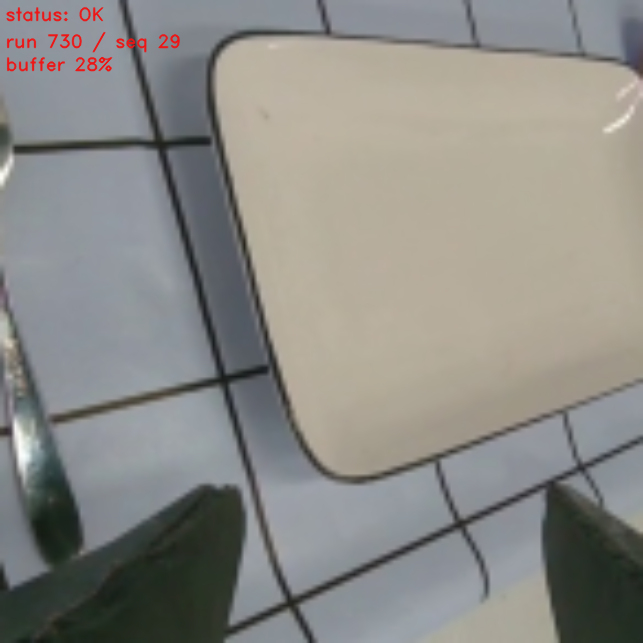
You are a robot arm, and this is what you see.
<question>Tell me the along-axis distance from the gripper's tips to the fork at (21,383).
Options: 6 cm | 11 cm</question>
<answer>6 cm</answer>
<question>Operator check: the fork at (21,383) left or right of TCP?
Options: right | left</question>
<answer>left</answer>
